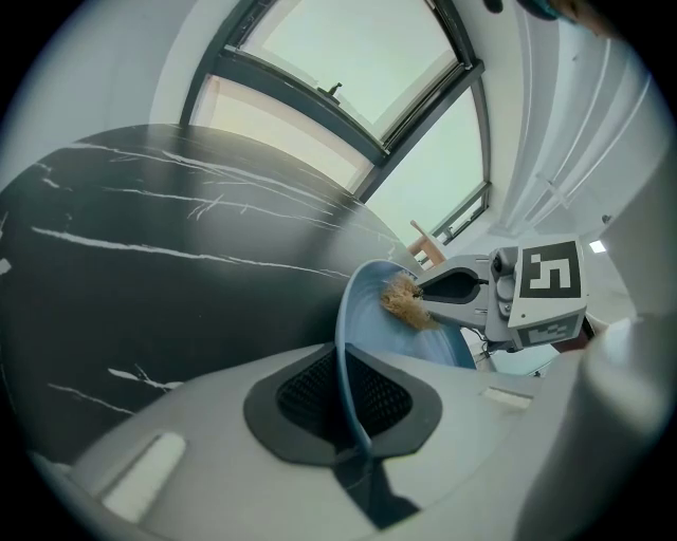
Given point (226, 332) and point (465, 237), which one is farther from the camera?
point (465, 237)

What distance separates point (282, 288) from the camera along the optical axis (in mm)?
126

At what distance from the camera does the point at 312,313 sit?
0.129 m

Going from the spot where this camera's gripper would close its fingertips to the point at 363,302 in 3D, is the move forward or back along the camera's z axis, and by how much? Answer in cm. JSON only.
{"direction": "forward", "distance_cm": 4.7}

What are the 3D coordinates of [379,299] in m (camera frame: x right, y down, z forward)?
(0.047, 0.038, 0.179)

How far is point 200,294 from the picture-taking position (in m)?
0.083

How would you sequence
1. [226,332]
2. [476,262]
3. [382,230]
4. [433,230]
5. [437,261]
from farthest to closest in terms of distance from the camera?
1. [433,230]
2. [437,261]
3. [382,230]
4. [476,262]
5. [226,332]

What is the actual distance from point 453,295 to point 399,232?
5.388 feet

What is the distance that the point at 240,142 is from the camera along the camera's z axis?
10.62 inches

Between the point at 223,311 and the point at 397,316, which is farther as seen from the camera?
the point at 397,316

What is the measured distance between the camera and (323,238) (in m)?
0.211

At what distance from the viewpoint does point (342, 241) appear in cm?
23.7

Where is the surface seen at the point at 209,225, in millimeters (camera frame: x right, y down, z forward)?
(-112, -36, 116)

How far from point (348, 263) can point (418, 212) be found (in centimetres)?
161.8

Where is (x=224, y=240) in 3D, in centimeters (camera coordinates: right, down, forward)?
(-9.6, -2.2, 11.8)

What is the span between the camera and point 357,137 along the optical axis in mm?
629

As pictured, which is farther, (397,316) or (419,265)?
(419,265)

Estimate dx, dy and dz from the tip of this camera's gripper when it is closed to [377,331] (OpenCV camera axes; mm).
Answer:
(31, 11, 39)

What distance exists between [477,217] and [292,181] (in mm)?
3482

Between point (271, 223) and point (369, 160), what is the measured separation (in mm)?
832

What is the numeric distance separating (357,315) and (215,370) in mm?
117

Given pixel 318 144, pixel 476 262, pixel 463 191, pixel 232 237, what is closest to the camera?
pixel 232 237

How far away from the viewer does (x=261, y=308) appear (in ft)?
0.345

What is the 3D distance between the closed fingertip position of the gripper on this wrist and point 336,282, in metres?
0.072

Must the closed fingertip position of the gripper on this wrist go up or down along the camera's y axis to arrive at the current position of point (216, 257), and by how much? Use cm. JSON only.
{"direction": "up", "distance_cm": 6.1}

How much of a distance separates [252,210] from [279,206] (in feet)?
0.149

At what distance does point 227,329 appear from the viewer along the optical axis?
0.271 feet
